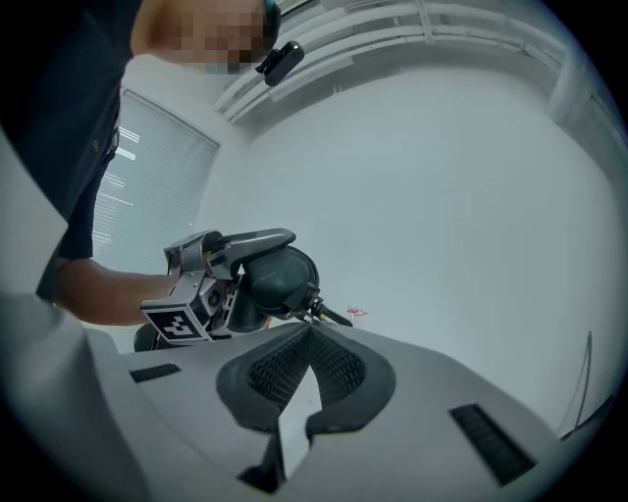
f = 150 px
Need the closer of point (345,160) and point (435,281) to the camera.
point (435,281)

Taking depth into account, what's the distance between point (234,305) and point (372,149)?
~86.1 cm

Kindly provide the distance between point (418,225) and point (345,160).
~50.2 cm

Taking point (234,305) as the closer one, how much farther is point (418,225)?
~33.2 cm

